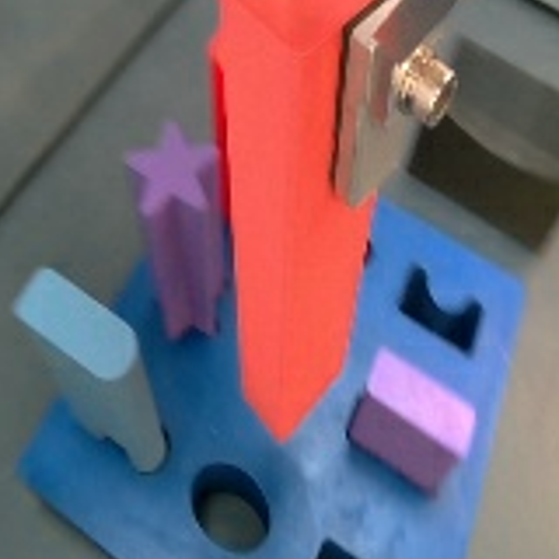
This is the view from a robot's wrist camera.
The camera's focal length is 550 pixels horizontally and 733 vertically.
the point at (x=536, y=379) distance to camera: 39.1 centimetres.
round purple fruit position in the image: Not found.
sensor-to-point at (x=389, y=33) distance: 11.9 centimetres.
